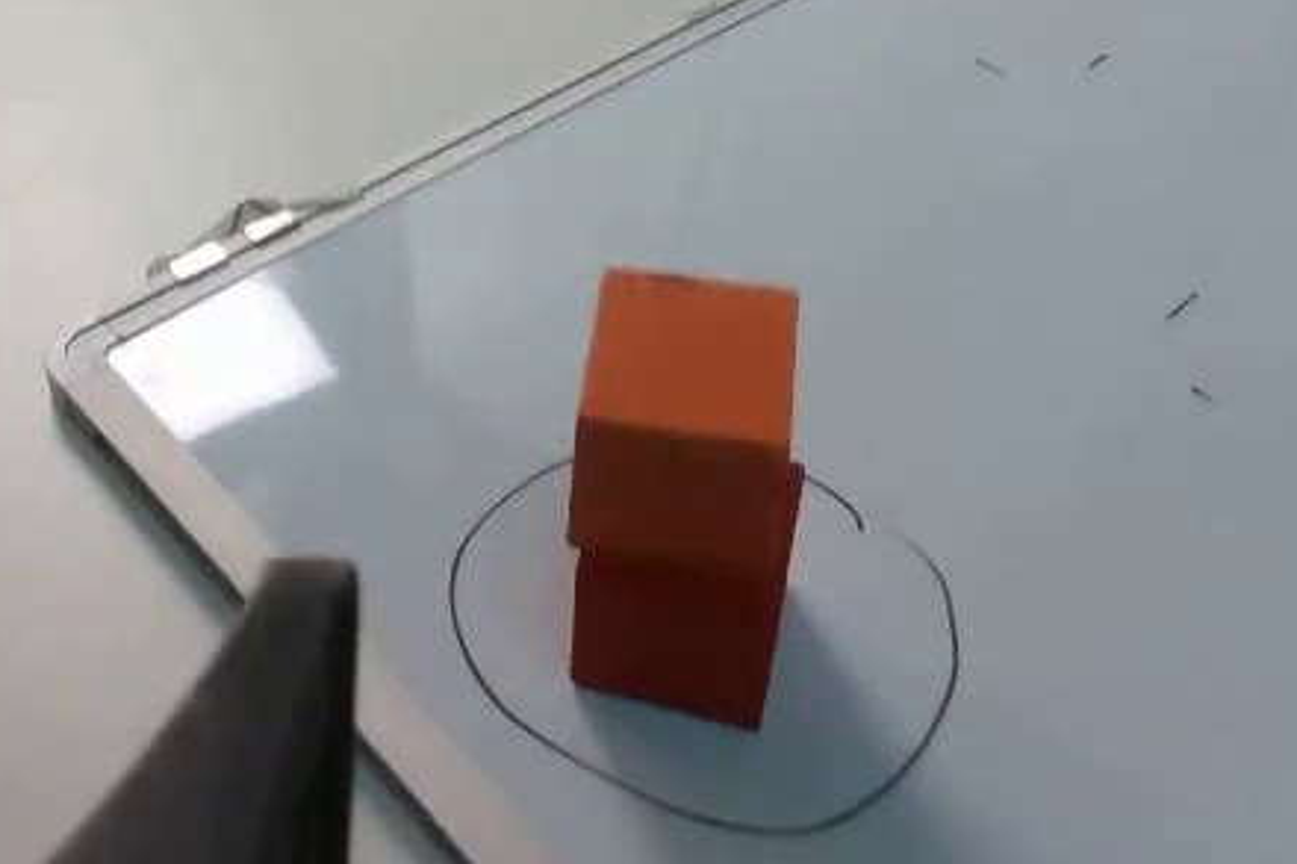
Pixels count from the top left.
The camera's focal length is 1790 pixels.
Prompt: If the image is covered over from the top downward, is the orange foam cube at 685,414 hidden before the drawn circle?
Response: yes

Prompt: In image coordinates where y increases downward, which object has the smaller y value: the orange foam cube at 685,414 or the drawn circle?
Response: the orange foam cube

